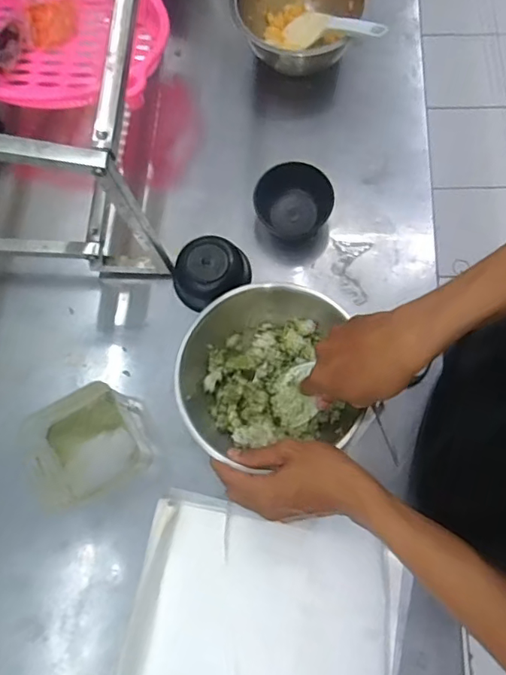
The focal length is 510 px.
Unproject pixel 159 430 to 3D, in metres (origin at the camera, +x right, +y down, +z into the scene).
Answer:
(-0.101, 0.105, 0.580)

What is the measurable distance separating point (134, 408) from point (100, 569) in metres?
0.168

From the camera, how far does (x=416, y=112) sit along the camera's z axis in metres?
0.672

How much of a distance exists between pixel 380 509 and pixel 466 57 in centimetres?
176.7

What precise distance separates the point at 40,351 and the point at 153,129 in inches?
14.22

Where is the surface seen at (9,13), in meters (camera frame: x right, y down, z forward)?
(-0.305, -0.411, 0.674)

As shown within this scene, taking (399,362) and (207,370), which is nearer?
(399,362)

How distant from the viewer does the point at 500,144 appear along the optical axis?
1.595 meters

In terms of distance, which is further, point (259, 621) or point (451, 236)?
point (451, 236)

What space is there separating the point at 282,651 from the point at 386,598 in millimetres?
117

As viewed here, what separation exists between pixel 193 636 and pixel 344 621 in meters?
0.153

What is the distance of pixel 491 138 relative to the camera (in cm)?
160.5

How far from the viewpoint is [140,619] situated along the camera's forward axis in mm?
528

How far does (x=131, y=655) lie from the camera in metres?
0.520

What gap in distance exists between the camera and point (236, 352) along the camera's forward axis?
581mm

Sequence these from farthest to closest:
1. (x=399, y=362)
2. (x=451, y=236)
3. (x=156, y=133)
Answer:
(x=451, y=236) > (x=156, y=133) > (x=399, y=362)

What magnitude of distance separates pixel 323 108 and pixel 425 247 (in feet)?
0.780

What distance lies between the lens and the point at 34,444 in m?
0.581

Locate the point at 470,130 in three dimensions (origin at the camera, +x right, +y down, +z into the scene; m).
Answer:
(0.716, -0.670, 1.620)

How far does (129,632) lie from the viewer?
0.525 metres

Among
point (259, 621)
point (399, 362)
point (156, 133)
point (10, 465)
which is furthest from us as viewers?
point (156, 133)

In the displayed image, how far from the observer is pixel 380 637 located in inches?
19.72
